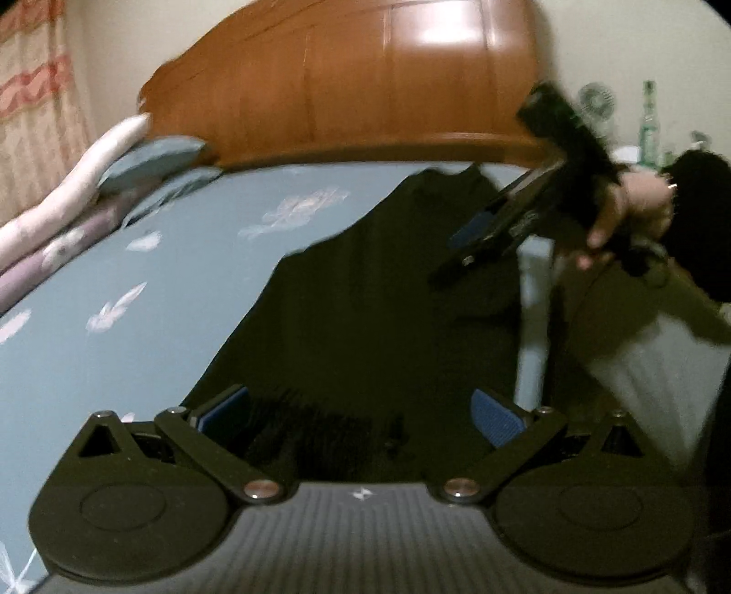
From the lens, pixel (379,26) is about 68 centimeters away.
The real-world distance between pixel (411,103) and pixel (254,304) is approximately 67 centimeters.
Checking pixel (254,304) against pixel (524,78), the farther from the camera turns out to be pixel (524,78).
